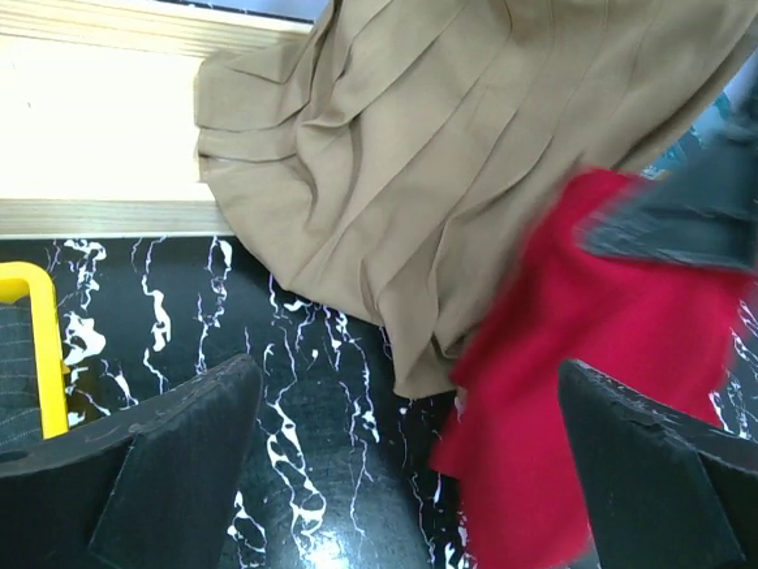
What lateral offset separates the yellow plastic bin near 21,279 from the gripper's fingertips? left 25.6 cm
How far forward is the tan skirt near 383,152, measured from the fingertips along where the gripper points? 29.7 cm
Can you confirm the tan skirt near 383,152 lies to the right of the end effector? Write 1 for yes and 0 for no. 0
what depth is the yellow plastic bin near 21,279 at 32.5 cm
